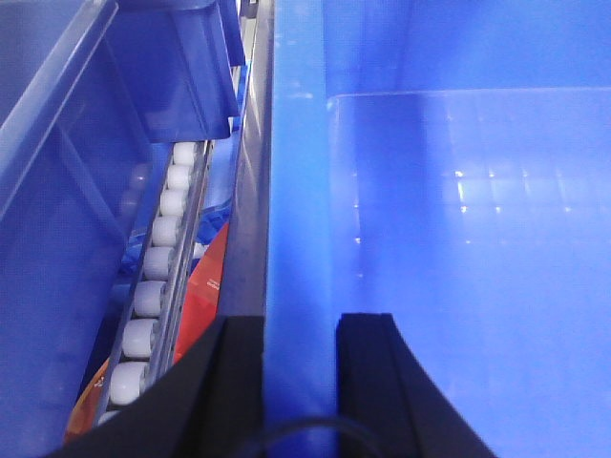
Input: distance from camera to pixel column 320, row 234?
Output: Roughly 0.131 metres.
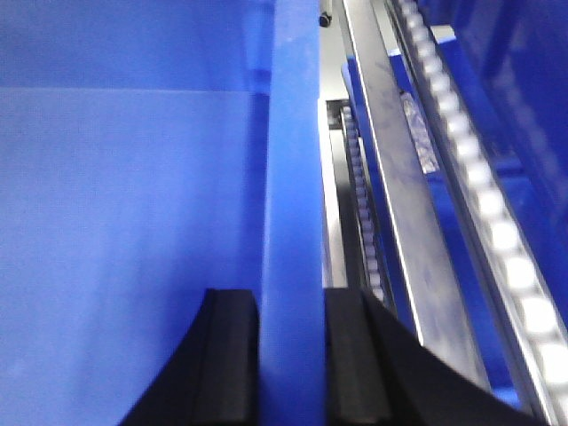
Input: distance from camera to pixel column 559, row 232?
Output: Roughly 0.313 metres.
